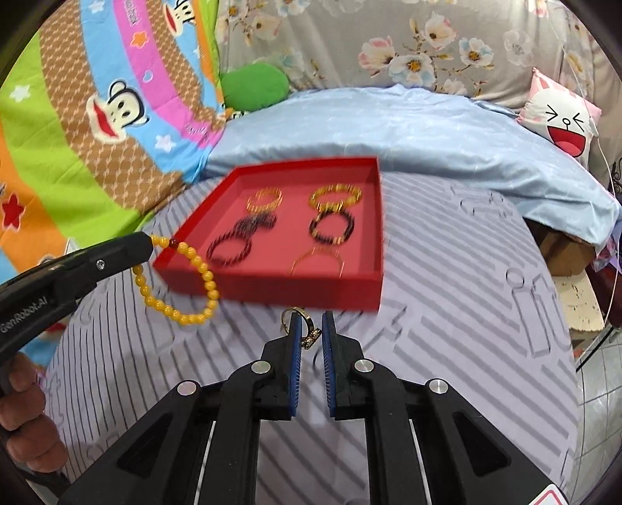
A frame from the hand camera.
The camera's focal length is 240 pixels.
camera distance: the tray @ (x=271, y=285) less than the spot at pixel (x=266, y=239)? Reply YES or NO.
YES.
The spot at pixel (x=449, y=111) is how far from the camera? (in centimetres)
63 centimetres.
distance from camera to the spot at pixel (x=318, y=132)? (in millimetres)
505 millimetres.
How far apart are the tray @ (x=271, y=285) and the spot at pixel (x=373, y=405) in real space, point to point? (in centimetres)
15 centimetres.
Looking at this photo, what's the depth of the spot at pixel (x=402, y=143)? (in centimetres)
41 centimetres.
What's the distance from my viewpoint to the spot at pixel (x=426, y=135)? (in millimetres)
440 millimetres.
